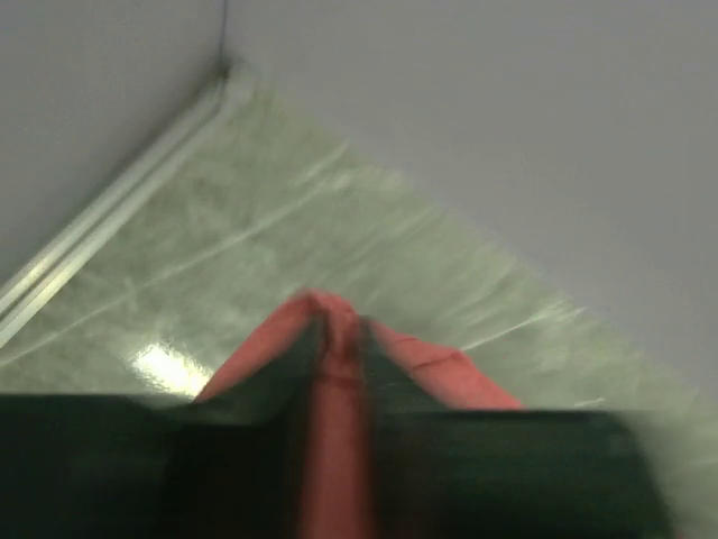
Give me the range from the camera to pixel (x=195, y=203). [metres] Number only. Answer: 0.410
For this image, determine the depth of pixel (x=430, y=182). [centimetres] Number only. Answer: 48.4
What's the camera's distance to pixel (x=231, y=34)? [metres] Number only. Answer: 0.462
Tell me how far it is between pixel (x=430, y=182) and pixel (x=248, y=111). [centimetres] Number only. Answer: 20.8
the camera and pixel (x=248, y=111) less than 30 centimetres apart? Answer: No.
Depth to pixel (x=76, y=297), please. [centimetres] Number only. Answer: 35.5
